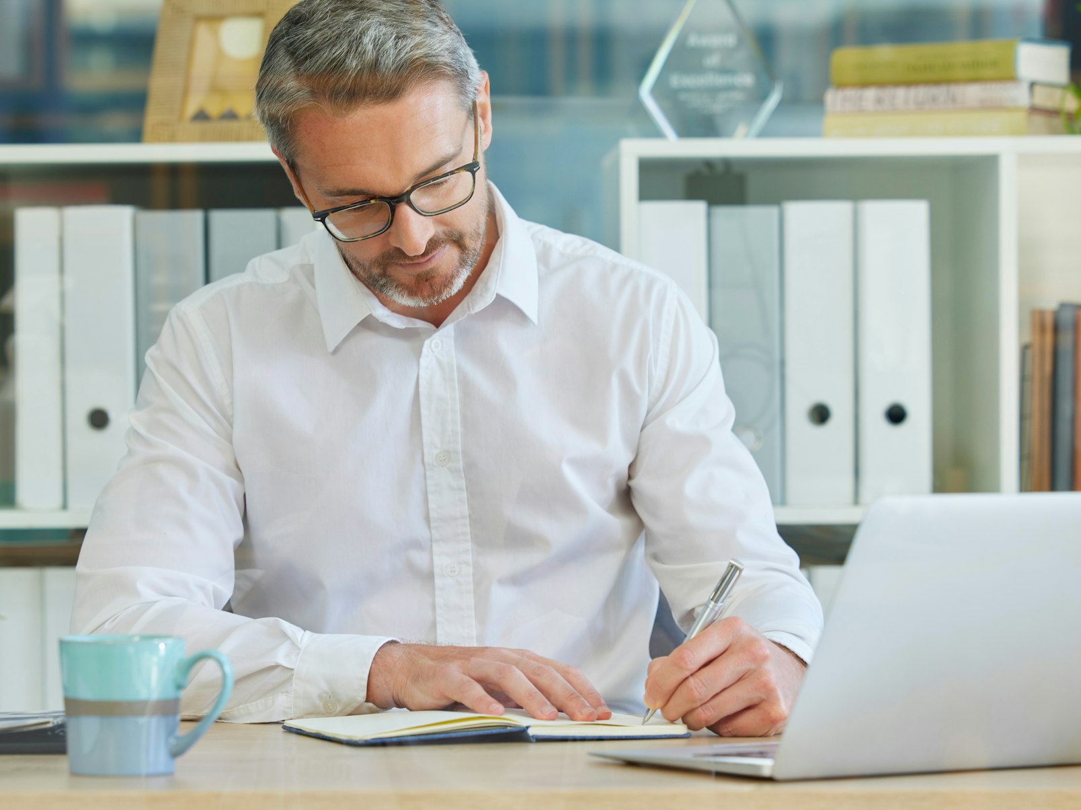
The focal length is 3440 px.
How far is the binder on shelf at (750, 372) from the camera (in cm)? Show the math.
Endpoints: (769, 205), (773, 502)
Actual size ≈ 31.0 cm
Size in the image = √((773 − 769)² + (502 − 205)²) = 297 px
Distance = focal length × actual size / size in the image = 3440 × 31.0 / 297 = 359.1 cm
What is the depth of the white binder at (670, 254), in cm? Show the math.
Endpoints: (704, 200), (705, 323)
Actual size ≈ 12.8 cm
Size in the image = √((705 − 704)² + (323 − 200)²) = 123 px
Distance = focal length × actual size / size in the image = 3440 × 12.8 / 123 = 358.0 cm
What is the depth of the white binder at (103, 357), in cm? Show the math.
Endpoints: (90, 206), (94, 504)
Actual size ≈ 31.2 cm
Size in the image = √((94 − 90)² + (504 − 206)²) = 298 px
Distance = focal length × actual size / size in the image = 3440 × 31.2 / 298 = 360.2 cm
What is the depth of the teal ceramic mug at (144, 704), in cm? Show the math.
Endpoints: (62, 688), (233, 688)
Actual size ≈ 10.9 cm
Size in the image = 233 − 62 = 171 px
Distance = focal length × actual size / size in the image = 3440 × 10.9 / 171 = 219.3 cm
